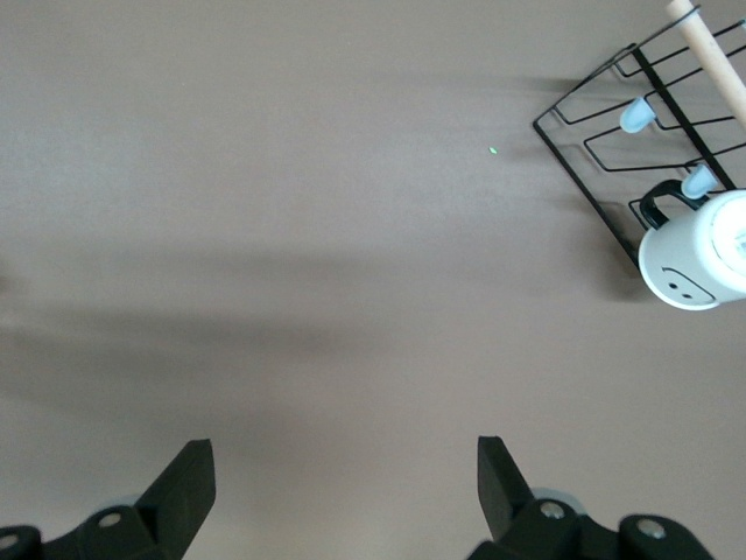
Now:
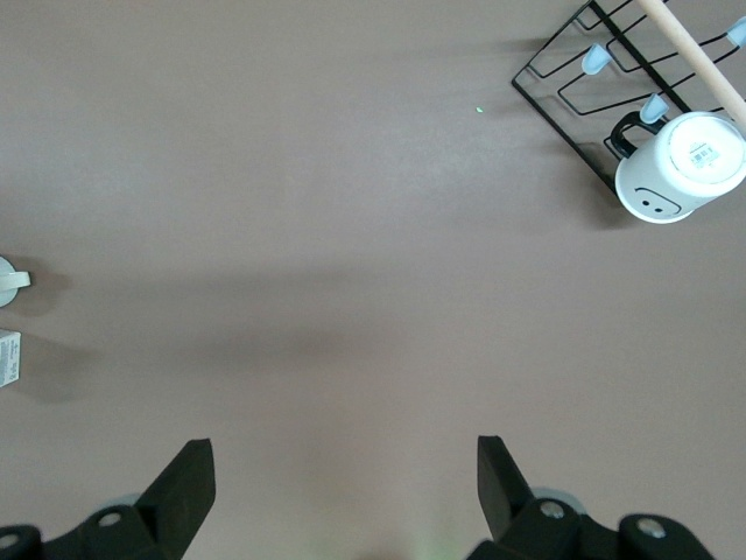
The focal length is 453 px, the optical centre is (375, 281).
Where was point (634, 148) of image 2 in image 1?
[666, 220]
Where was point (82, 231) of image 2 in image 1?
[27, 229]
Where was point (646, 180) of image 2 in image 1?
[677, 260]
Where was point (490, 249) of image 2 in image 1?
[486, 307]
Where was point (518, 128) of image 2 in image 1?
[534, 177]
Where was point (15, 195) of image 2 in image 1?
out of view
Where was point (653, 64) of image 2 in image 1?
[696, 126]
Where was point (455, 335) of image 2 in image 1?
[435, 398]
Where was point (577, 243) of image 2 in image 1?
[585, 312]
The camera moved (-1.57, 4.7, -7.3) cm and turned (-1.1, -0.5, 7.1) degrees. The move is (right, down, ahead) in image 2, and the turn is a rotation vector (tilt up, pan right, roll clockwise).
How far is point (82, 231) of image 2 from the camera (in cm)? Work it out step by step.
Same point in image 1: (27, 229)
Lens distortion: small
Without the rotation = (27, 229) rotated by (1.1, 0.5, -7.1) degrees = (28, 264)
Disparity in x = 28 - 82 = -54 px
Pixels from centre = 28 - 375 = -347 px
Depth = (focal length * move right - pixels from centre * move ahead) / disparity = (453 * (-1.57) - (-347) * (-7.3)) / (-54) = (-711.21 - 2533.1) / (-54) = -3244.31 / (-54) = 60.1 cm
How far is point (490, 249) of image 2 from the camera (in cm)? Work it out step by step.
Same point in image 1: (486, 307)
Lens distortion: small
Without the rotation = (486, 307) rotated by (1.1, 0.5, -7.1) degrees = (492, 284)
Disparity in y = 284 - 249 = 35 px
Pixels from centre = 284 - 281 = 3 px
Depth = (focal length * move down - pixels from centre * move ahead) / disparity = (453 * 4.7 - 3 * (-7.3)) / 35 = (2129.1 - (-21.9)) / 35 = 2151 / 35 = 61.5 cm
